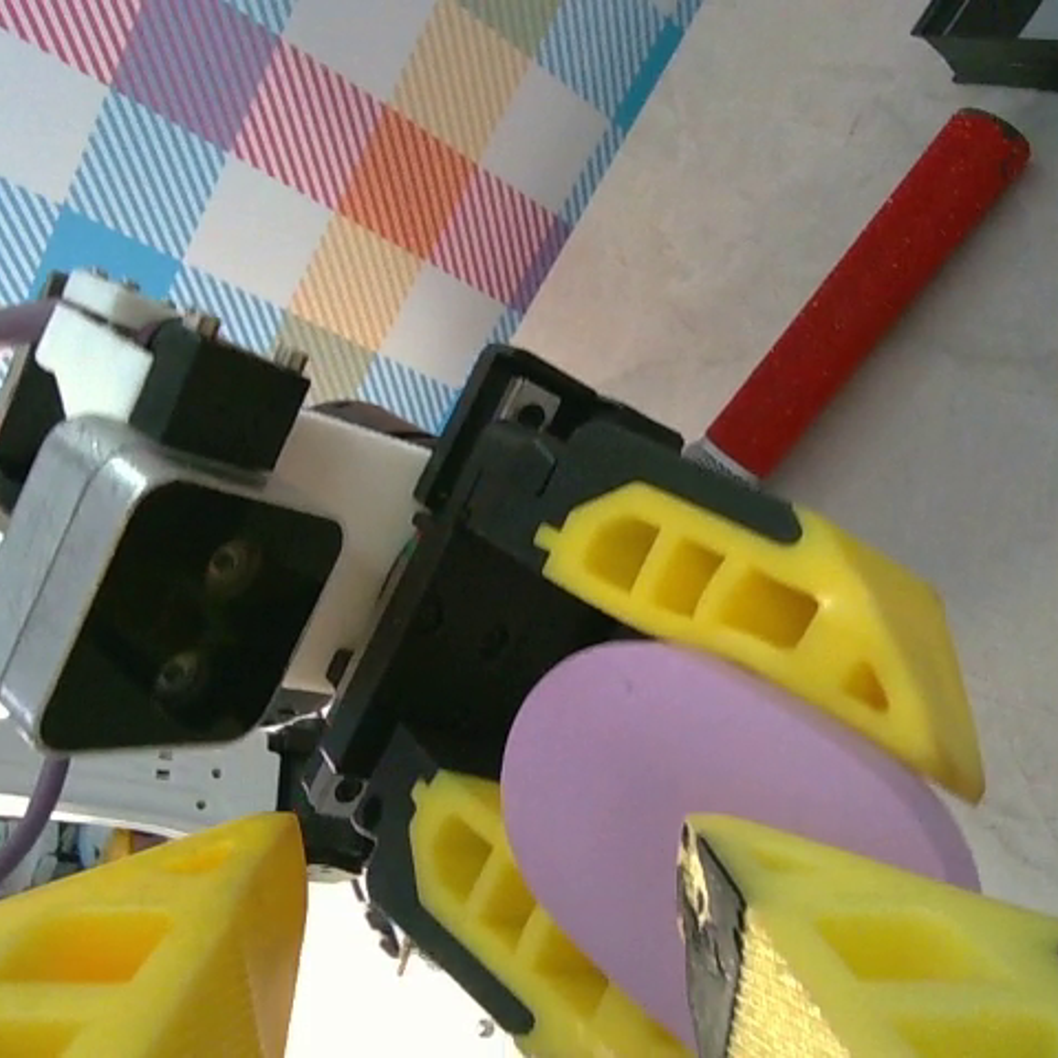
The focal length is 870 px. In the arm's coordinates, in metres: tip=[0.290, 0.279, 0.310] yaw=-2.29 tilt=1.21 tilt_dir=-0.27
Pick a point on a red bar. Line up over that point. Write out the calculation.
Red bar: pixel (979, 155)
Spot straight below the gripper: (654, 883)
Error right in the image ~ 0.033 m
Error up in the image ~ 0.320 m
Image right, in the arm's axes = (cos(yaw), sin(yaw)) = (cos(-2.29), sin(-2.29)) = (-0.659, -0.752)
Image up, in the arm's axes = (-sin(yaw), cos(yaw)) = (0.752, -0.659)
Move = error right * image right + error up * image up = 0.033 * (-0.659, -0.752) + 0.320 * (0.752, -0.659) = (0.219, -0.236) m
Goal = tip + move = (0.290, 0.279) + (0.219, -0.236) = (0.509, 0.043) m
Distance to move = sqrt(0.219**2 + (-0.236)**2) = 0.322 m
Lined up already (within 0.02 m)? 0.322 >= 0.02, so no
